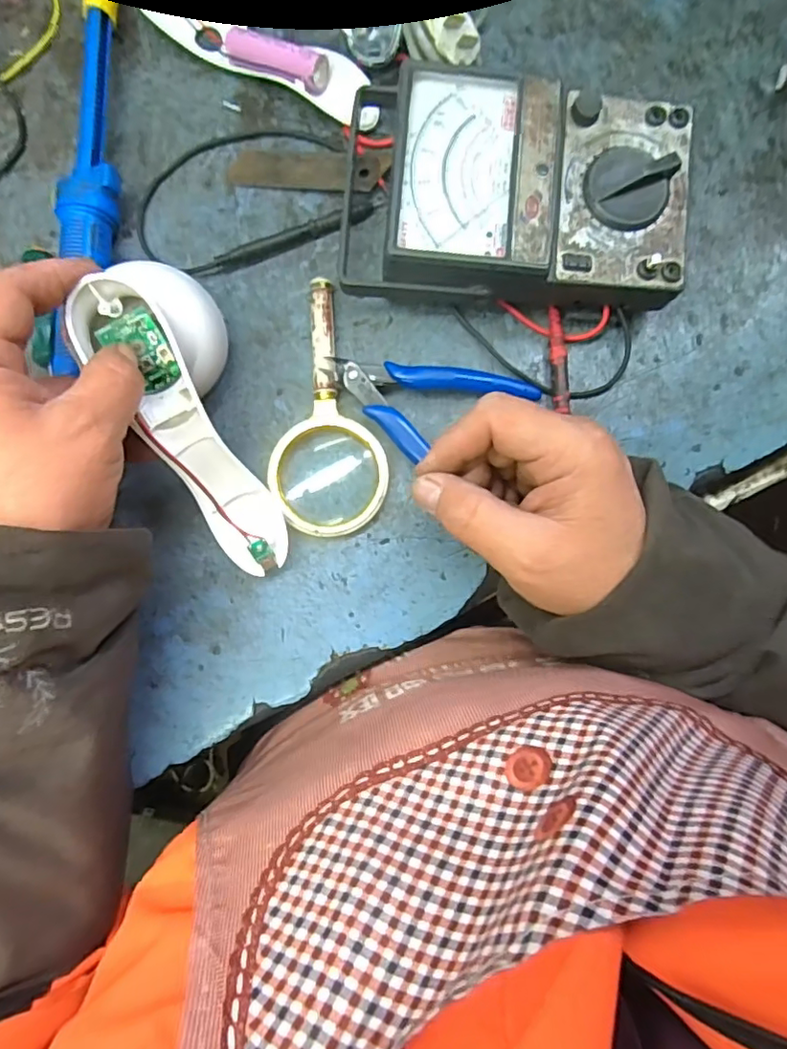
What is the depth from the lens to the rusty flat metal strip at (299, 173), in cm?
36.0
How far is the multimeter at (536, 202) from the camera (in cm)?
33.2
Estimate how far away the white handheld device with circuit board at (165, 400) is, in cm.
30.9
